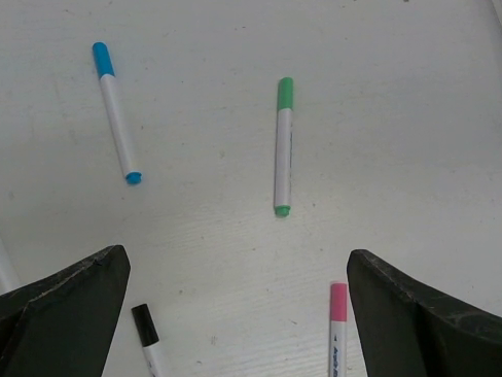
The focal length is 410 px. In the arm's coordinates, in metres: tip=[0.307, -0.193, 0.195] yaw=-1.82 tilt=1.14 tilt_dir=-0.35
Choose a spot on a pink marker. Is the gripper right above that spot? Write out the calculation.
Pink marker: at (338, 289)
Going straight down, the gripper lands at: (199, 286)
Error right in the image ≈ 0.114 m
Error up in the image ≈ -0.002 m
Image right, in the arm's axes = (cos(yaw), sin(yaw)) = (cos(-1.82), sin(-1.82)) = (-0.247, -0.969)
Image up, in the arm's axes = (-sin(yaw), cos(yaw)) = (0.969, -0.247)
Move = error right × image right + error up × image up = 0.114 × (-0.247, -0.969) + (-0.002) × (0.969, -0.247) = (-0.030, -0.110) m
Goal = tip + move = (0.307, -0.193) + (-0.030, -0.110) = (0.277, -0.303) m
Distance to move = √((-0.030)² + (-0.110)²) = 0.114 m
Lined up (within 0.02 m)? 0.114 ≥ 0.02, so no
